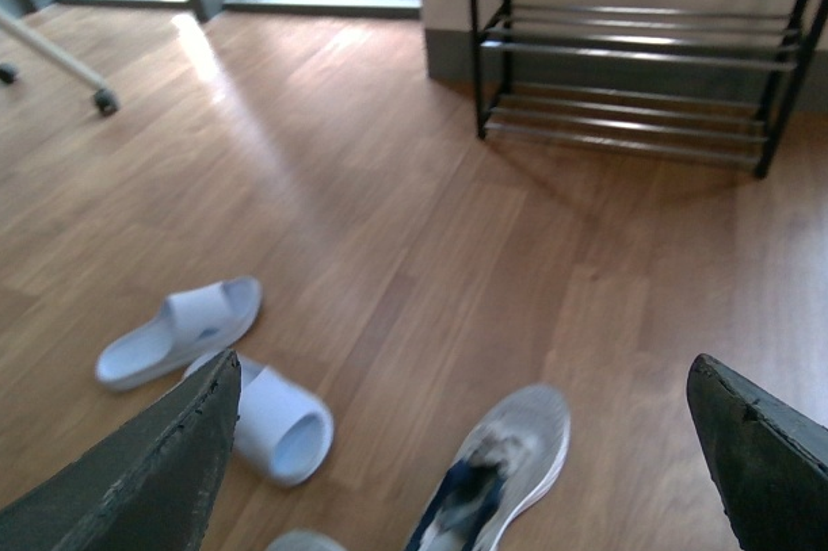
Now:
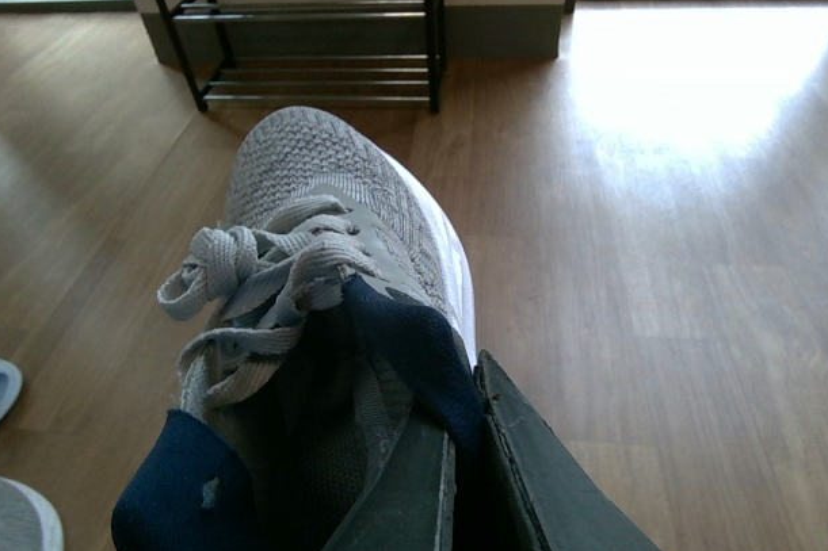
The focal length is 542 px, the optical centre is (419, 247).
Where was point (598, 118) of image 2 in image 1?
out of view
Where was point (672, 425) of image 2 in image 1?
out of view
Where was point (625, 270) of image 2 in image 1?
out of view
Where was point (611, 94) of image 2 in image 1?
out of view
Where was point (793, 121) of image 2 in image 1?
out of view
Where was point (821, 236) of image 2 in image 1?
out of view
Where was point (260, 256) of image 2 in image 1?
moved
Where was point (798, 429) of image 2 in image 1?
out of view
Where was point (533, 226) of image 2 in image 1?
[784, 256]
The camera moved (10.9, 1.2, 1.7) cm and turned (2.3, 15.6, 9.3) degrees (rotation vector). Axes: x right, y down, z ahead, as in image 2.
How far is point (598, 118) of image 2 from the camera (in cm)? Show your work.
In image 1: out of view, so can't triangulate
Depth ≈ 105.0 cm
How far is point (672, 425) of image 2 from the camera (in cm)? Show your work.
In image 1: out of view, so can't triangulate
Depth ≈ 59.2 cm
